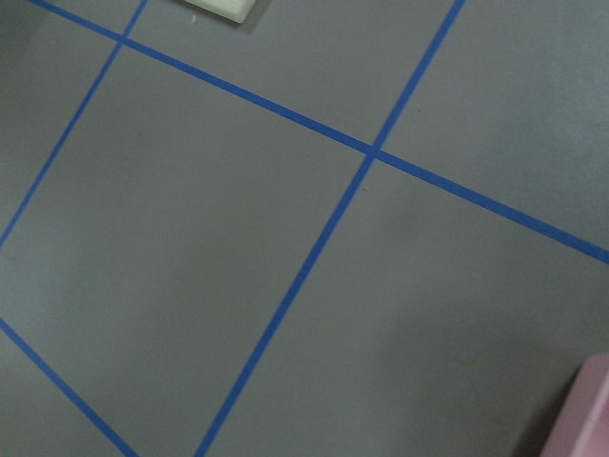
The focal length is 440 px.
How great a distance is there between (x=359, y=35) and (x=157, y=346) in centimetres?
40.3

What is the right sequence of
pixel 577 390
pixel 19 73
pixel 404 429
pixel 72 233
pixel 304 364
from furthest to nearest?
pixel 19 73 → pixel 72 233 → pixel 304 364 → pixel 404 429 → pixel 577 390

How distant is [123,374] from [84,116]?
1.122 feet

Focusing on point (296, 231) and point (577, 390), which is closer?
point (577, 390)

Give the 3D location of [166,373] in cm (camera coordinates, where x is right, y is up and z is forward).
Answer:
(-14.7, -15.5, 46.6)

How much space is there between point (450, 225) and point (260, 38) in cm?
31.3

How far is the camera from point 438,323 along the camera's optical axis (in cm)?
39.0

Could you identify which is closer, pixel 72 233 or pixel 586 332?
pixel 586 332

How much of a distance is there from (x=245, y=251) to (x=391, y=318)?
167 mm

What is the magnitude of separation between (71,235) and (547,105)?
0.549 metres

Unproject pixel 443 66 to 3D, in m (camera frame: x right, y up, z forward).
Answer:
(0.138, 0.161, 0.440)

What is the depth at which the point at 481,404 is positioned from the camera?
0.365m

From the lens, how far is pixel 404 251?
0.413 meters

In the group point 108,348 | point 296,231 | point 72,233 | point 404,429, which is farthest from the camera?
point 72,233

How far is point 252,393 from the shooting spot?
432 mm

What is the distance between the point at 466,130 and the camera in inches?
16.48

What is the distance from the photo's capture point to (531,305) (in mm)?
369

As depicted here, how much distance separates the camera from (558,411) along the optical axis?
34.7cm

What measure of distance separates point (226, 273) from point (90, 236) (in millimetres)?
198

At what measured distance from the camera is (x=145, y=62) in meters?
0.575

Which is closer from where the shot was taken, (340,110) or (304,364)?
(304,364)

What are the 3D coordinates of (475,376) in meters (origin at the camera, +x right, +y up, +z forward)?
(0.143, -0.126, 0.371)

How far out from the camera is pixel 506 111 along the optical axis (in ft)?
1.347
